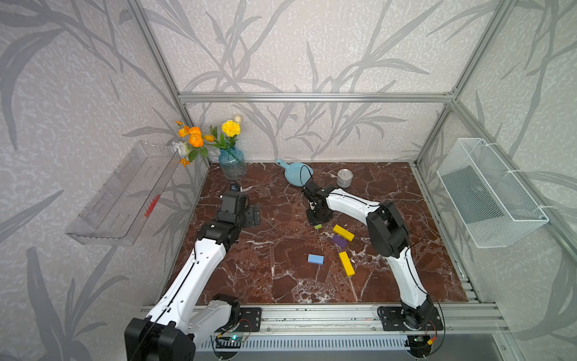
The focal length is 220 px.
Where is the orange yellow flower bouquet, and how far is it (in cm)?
(198, 143), 80.9 cm
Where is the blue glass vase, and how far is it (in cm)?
(233, 162), 107.4 cm
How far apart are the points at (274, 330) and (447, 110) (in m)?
1.131
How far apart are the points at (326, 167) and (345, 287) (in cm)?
61.1
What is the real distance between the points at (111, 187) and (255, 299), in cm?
59.0
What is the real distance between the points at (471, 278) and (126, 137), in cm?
136.4
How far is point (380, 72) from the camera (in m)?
0.907
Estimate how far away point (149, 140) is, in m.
0.822
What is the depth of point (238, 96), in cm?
96.5
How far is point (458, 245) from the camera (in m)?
0.967
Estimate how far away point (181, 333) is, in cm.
38.7
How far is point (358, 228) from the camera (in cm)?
97.9
